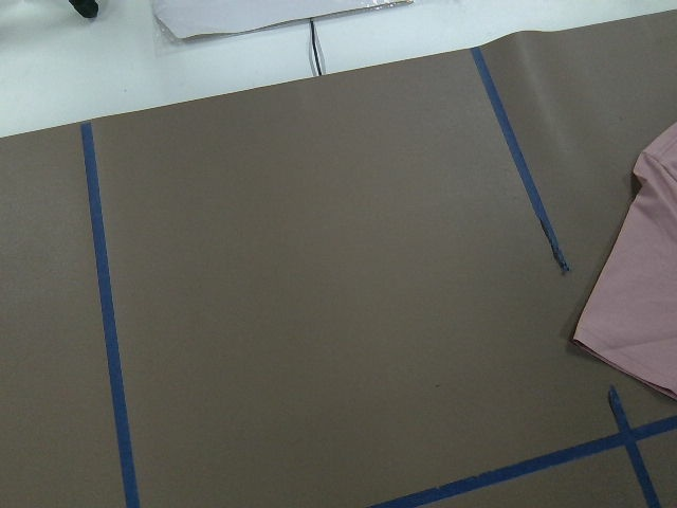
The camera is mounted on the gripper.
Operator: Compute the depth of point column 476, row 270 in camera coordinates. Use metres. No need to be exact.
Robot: 0.44 metres or so.
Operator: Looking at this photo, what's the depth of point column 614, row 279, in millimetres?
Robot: 447 millimetres.
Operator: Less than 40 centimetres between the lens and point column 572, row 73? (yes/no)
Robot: No
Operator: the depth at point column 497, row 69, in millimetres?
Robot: About 508 millimetres.
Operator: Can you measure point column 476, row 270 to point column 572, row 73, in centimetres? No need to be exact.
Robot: Roughly 24 centimetres in a straight line.
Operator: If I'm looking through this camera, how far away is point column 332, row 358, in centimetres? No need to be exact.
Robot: 42 centimetres from the camera.
